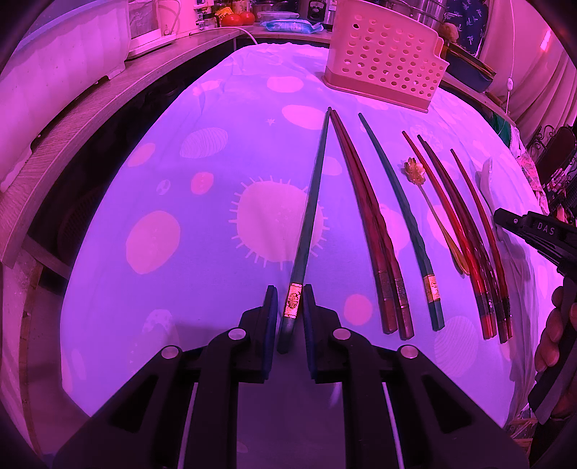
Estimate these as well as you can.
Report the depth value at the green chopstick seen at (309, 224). Looks like 0.150 m.
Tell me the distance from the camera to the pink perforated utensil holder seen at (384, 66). About 0.223 m from the camera.
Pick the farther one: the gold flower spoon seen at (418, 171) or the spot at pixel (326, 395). The gold flower spoon seen at (418, 171) is the more distant one.
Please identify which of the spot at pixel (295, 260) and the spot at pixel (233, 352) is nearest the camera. The closer one is the spot at pixel (233, 352).
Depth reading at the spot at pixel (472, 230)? 0.161 m or so.
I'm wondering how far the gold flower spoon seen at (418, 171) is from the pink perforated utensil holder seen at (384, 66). That's roughly 0.181 m.
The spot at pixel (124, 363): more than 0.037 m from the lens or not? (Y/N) Y
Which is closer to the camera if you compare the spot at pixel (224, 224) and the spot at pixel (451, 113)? That would be the spot at pixel (224, 224).
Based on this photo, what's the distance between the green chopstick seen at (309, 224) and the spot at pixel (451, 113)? roughly 0.432 m
